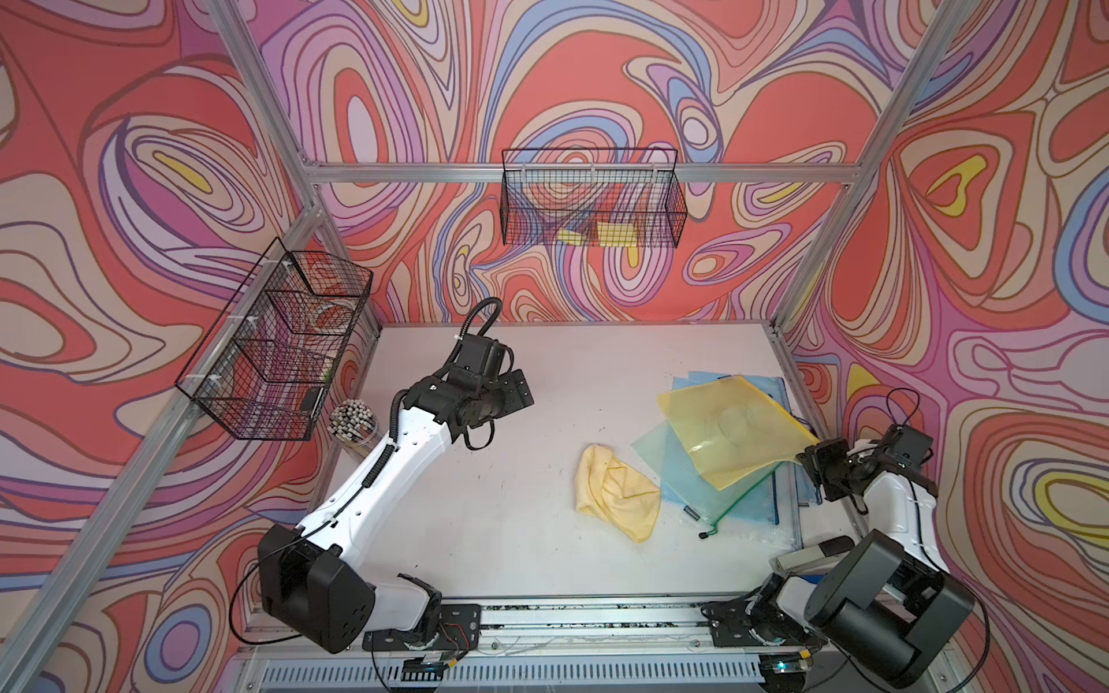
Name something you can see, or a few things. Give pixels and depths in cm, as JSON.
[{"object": "grey stapler", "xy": [823, 553], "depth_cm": 78.6}]
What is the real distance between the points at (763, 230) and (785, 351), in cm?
37.9
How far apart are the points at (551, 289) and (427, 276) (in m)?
0.337
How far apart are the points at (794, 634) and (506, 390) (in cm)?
61.0
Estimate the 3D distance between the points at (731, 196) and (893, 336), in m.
0.452
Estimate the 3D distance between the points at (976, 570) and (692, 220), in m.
0.841
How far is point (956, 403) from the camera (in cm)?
71.0
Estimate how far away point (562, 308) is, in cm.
123.5
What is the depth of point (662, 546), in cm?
85.0
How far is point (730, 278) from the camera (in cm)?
115.9
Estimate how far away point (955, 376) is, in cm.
71.1
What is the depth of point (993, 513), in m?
0.652
